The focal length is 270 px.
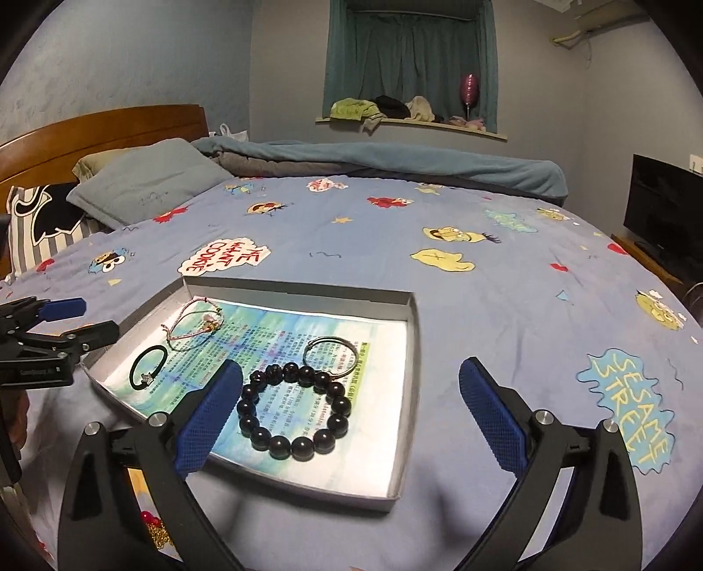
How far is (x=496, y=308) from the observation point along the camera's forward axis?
28.4 cm

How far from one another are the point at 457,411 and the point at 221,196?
92.5 centimetres

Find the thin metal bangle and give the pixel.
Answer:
[331, 343]

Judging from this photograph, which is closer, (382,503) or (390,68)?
(382,503)

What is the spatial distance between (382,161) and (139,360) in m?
1.104

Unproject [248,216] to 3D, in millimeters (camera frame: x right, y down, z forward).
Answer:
(-254, -180, 638)

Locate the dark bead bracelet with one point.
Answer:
(293,411)

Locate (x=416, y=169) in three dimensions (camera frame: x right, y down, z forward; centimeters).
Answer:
(28.4, -49.3, 103.2)

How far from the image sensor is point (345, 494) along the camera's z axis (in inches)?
3.96

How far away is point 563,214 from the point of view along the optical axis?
0.729 m

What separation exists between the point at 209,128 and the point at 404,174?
1545 millimetres

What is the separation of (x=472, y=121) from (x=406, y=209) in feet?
6.723

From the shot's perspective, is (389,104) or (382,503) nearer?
(382,503)

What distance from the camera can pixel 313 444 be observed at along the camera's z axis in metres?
0.151

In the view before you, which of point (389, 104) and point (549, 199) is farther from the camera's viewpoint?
point (389, 104)

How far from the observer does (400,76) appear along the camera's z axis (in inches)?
82.13

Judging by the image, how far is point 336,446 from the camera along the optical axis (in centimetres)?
15.7

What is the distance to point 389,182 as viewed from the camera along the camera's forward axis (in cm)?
101.7

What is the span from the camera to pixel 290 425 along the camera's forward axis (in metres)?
0.173
